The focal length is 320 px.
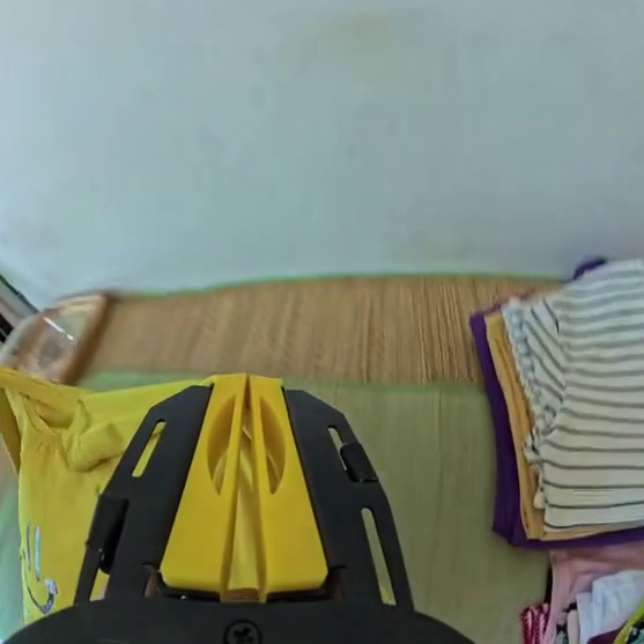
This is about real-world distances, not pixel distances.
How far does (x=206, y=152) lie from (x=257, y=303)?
37.7 centimetres

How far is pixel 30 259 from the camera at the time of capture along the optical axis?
83.7 centimetres

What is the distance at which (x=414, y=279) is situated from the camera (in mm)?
769

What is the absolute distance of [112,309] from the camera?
3.050ft

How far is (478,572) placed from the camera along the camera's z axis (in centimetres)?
36.2

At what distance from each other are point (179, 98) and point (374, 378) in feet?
2.153

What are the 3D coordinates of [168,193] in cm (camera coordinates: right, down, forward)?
(-34.3, -31.8, 68.5)

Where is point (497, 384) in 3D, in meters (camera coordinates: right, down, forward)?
(0.306, 0.093, 0.519)

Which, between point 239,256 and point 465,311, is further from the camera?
point 239,256

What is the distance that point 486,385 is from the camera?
0.544 m

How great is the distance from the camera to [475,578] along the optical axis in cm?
35.6

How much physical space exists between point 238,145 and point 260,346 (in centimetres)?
43.1

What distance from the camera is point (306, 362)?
663 millimetres

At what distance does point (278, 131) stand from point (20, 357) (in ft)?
3.692

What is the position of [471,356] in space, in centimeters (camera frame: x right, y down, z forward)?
(29.6, 5.7, 61.4)

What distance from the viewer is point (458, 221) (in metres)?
0.674

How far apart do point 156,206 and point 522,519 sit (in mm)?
936

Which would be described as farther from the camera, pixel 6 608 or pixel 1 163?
pixel 1 163

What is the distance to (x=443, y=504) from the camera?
440 millimetres

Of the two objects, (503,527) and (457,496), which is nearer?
(503,527)

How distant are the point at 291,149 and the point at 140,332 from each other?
636mm
